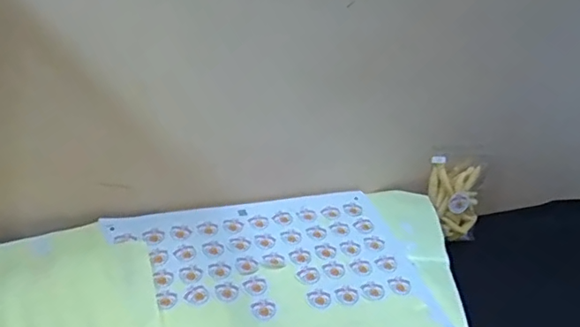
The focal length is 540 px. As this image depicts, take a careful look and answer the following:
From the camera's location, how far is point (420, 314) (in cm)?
54.2

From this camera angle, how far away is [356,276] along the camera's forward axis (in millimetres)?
578

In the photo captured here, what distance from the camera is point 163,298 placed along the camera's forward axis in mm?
521

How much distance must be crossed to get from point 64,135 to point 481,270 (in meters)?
0.66

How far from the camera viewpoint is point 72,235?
0.56 metres

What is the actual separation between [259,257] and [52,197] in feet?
0.77

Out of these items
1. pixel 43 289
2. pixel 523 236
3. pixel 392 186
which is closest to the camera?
pixel 43 289

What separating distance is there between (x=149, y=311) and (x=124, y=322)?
24 mm

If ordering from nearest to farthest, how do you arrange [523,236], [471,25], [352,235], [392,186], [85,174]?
[471,25] < [85,174] < [352,235] < [392,186] < [523,236]

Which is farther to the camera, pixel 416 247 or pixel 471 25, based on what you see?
pixel 416 247

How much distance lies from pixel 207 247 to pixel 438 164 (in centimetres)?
32.4

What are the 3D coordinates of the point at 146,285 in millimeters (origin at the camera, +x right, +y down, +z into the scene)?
(-141, 119, 522)

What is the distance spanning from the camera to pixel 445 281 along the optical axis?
23.20 inches

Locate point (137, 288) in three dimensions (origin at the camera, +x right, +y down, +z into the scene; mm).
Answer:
(-148, 121, 516)

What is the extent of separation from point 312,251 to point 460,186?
25.7 centimetres

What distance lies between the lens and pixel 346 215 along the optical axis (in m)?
0.65

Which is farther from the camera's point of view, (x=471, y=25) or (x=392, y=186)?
(x=392, y=186)

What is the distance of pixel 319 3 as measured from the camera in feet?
1.56

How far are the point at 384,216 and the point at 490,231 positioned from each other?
0.27 m

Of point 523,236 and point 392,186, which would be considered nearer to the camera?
point 392,186

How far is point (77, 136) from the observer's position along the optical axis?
0.53 metres

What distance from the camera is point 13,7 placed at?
1.406 feet

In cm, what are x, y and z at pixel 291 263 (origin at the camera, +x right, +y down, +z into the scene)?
(0.2, 10.8, 57.9)
